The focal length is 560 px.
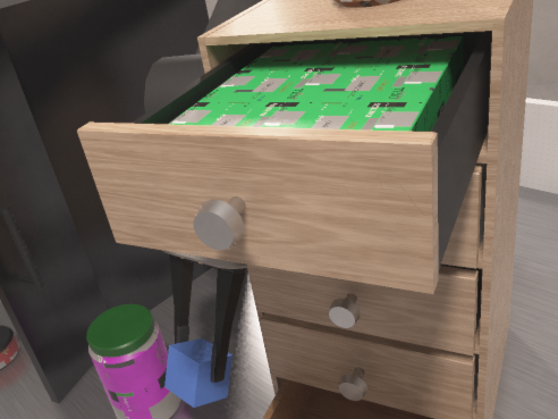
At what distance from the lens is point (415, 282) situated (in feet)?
0.946

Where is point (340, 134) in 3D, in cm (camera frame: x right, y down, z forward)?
(2.9, -3.5, 26.8)

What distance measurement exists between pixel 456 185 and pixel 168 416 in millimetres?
536

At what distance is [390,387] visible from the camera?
1.836 feet

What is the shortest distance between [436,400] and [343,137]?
370 millimetres

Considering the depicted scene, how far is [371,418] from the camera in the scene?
676mm

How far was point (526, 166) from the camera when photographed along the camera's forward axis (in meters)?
1.067

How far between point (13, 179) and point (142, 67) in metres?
0.248

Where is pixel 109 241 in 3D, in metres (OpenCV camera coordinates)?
(-0.256, 0.048, 0.834)

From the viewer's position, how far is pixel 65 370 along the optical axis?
2.550 ft

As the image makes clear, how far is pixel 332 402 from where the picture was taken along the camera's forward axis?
0.704 metres

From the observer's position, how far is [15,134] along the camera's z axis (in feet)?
2.198

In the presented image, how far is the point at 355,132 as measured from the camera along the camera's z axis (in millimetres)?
268

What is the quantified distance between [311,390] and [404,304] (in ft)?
0.906
